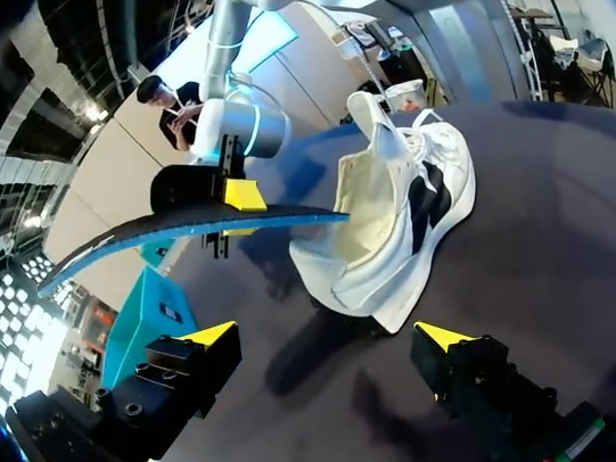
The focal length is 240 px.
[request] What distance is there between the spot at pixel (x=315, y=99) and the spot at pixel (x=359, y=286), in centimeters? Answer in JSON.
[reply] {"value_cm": 270.5}
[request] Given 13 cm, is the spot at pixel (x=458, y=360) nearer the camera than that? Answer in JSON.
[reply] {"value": true}
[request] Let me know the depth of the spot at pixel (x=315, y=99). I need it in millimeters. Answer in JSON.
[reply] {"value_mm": 2418}
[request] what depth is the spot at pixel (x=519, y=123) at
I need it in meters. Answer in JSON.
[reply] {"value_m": 0.237}
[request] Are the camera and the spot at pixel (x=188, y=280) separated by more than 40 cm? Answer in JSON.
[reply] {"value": true}
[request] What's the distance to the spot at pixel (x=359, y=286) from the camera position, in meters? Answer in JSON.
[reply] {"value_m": 0.179}
